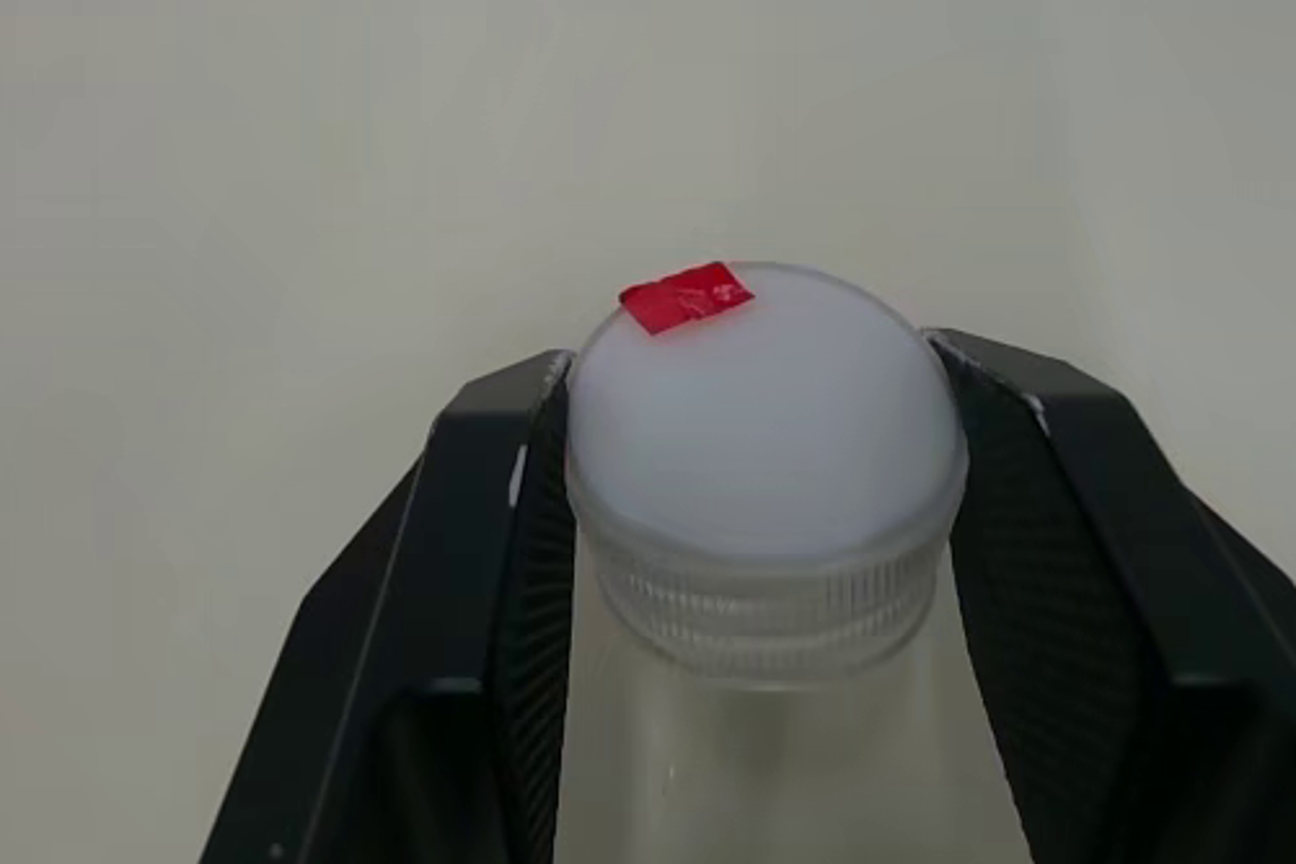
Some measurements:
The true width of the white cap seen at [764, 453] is 32 millimetres.
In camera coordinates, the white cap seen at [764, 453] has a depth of 80 millimetres.
